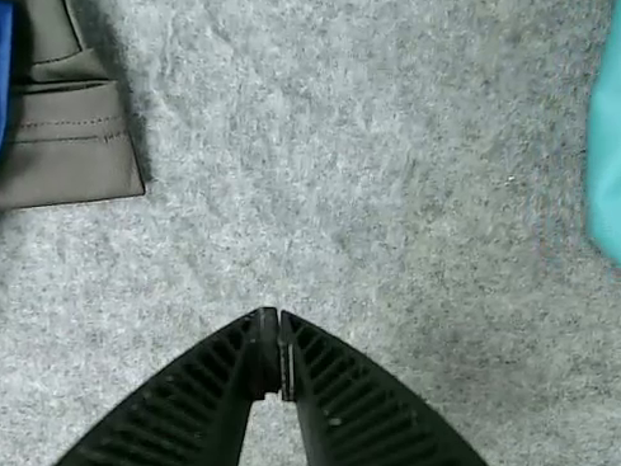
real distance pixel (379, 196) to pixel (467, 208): 3.6 cm
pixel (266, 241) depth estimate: 23.2 cm
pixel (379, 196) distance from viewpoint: 22.8 cm
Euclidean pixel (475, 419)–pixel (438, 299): 6.2 cm
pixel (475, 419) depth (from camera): 26.0 cm
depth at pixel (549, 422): 26.2 cm
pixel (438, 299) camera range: 24.3 cm
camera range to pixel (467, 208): 23.1 cm
